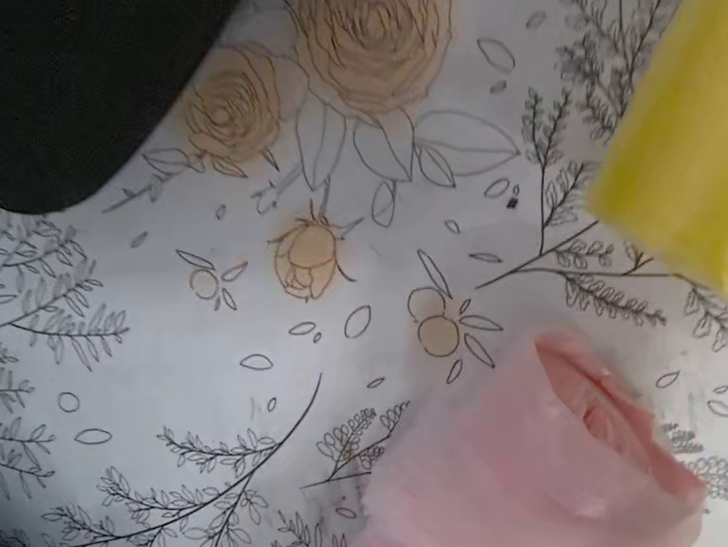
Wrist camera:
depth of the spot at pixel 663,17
13.4 centimeters from the camera.
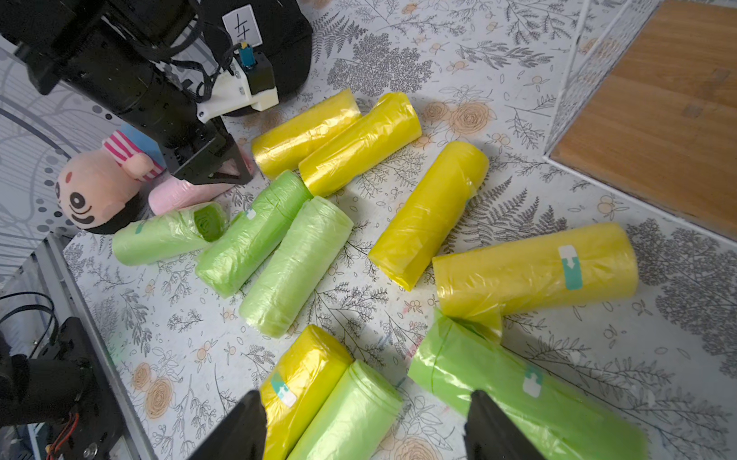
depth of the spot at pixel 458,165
27.0 centimeters from the camera.
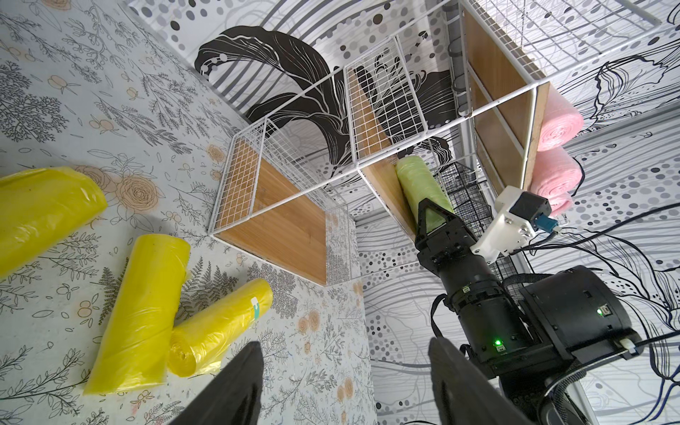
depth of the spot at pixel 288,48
43.0 centimeters from the camera.
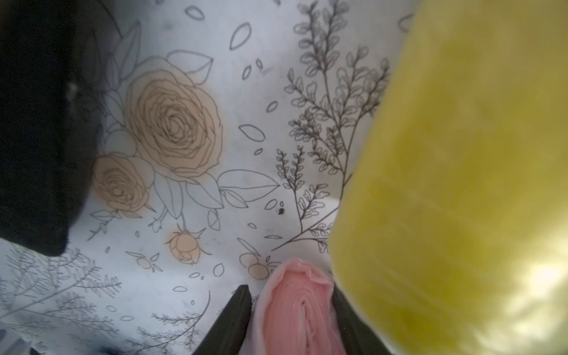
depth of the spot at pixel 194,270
10.6 centimeters from the camera.
